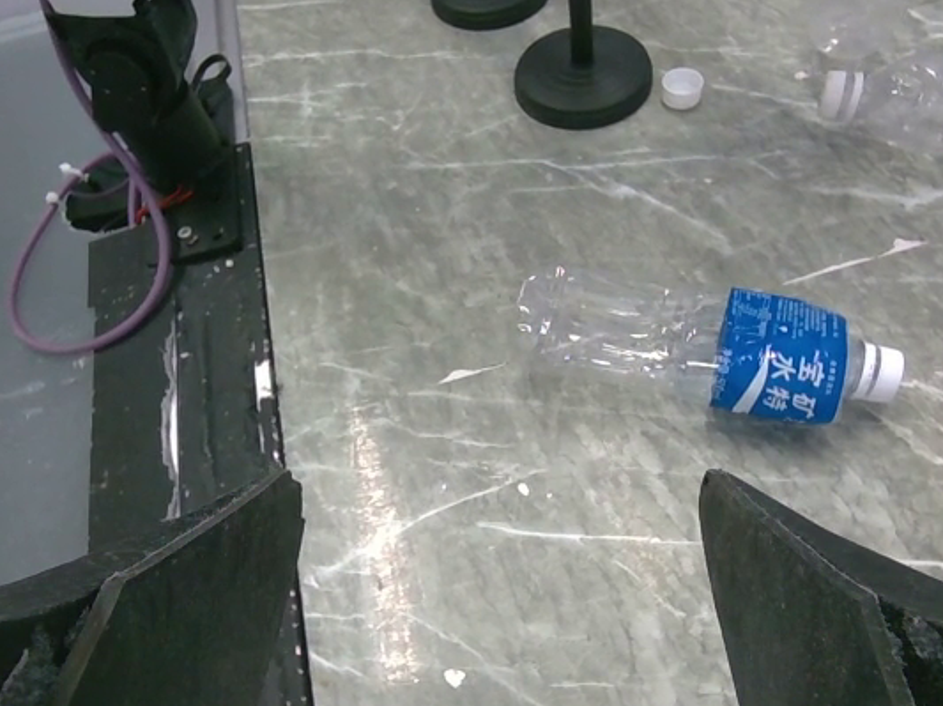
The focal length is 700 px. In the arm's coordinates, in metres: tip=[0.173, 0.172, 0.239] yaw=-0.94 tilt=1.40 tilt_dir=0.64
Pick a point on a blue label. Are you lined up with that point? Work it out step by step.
Blue label: at (782, 345)
Going straight down, the gripper lands at: (558, 668)
Offset right in the image ≈ 0.124 m
Offset up in the image ≈ 0.149 m
Image right, in the arm's axes = (cos(yaw), sin(yaw)) = (cos(-0.94), sin(-0.94)) = (0.590, -0.808)
Image up, in the arm's axes = (-sin(yaw), cos(yaw)) = (0.808, 0.590)
Move = offset right × image right + offset up × image up = 0.124 × (0.590, -0.808) + 0.149 × (0.808, 0.590) = (0.194, -0.012) m
New position = tip + move = (0.173, 0.172) + (0.194, -0.012) = (0.367, 0.160) m
Distance to move = √(0.194² + (-0.012)²) = 0.194 m
Lined up (within 0.02 m)? 0.194 ≥ 0.02, so no
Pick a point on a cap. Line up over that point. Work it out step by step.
Cap: at (885, 363)
Going straight down, the gripper lands at: (558, 668)
Offset right in the image ≈ 0.179 m
Offset up in the image ≈ 0.143 m
Image right, in the arm's axes = (cos(yaw), sin(yaw)) = (cos(-0.94), sin(-0.94)) = (0.590, -0.808)
Image up, in the arm's axes = (-sin(yaw), cos(yaw)) = (0.808, 0.590)
Move = offset right × image right + offset up × image up = 0.179 × (0.590, -0.808) + 0.143 × (0.808, 0.590) = (0.221, -0.060) m
New position = tip + move = (0.173, 0.172) + (0.221, -0.060) = (0.394, 0.112) m
Distance to move = √(0.221² + (-0.060)²) = 0.229 m
Already lined up (within 0.02 m)? 0.229 ≥ 0.02, so no
